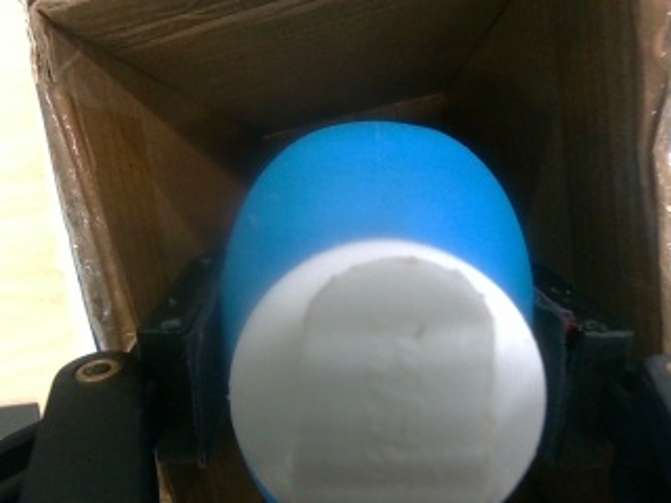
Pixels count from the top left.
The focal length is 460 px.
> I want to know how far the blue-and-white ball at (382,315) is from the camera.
I'd estimate 2.3 inches.
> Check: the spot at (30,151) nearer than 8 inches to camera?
no
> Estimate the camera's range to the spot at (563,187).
3.9 inches or so.
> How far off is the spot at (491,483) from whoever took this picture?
Its depth is about 2.4 inches.
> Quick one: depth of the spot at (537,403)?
That's 2.5 inches.
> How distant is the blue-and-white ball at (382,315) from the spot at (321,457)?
It's about 0.8 inches.
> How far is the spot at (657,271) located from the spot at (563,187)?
I get 1.2 inches.
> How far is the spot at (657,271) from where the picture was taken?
Looks like 2.9 inches.
